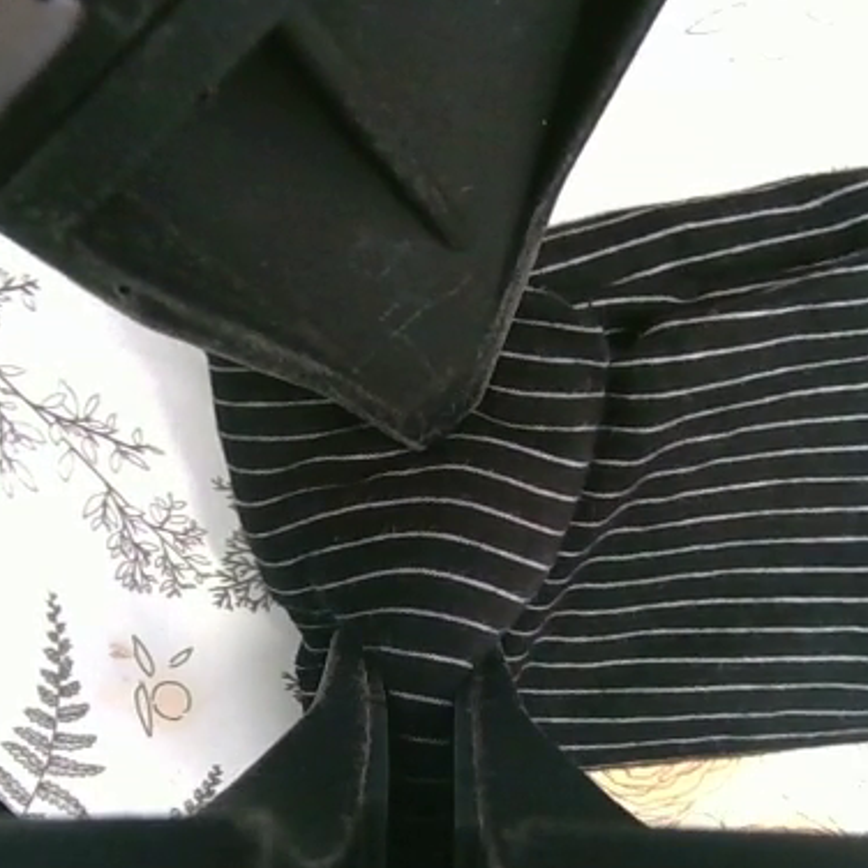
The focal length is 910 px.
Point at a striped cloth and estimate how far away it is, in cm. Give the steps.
Pixel: (809, 469)
Edge pixels: (675, 206), (819, 741)
Size in pixels = sqrt((819 - 675)^2 + (741 - 206)^2) = 554 px
True size ≈ 9.4 cm
Distance = focal length * true size / size in pixels = 910 * 9.4 / 554 = 15.4 cm
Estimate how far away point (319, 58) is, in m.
0.066
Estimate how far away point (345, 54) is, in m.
0.068
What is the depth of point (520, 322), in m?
0.131
